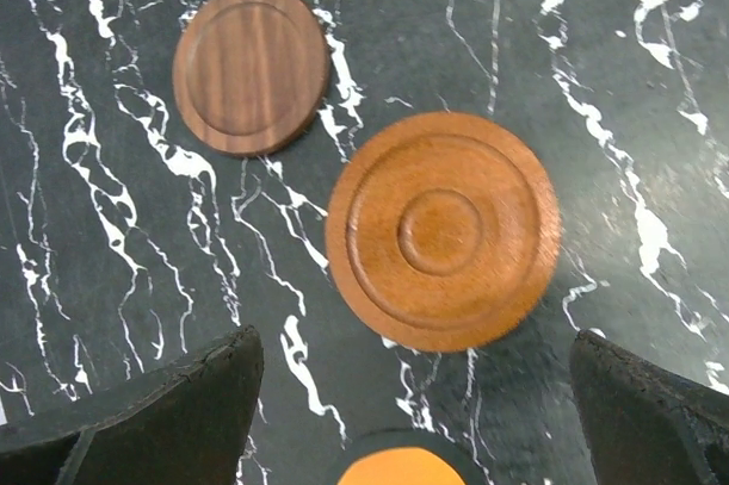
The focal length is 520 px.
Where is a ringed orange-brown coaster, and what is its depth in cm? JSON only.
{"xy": [444, 222], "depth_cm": 23.9}
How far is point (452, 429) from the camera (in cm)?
24.5
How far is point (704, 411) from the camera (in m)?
0.085
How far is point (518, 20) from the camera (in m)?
0.236
